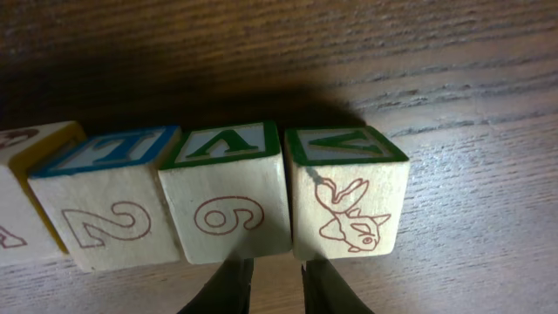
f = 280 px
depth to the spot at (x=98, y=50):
81 millimetres
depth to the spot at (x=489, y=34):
87 millimetres
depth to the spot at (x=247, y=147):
73 millimetres
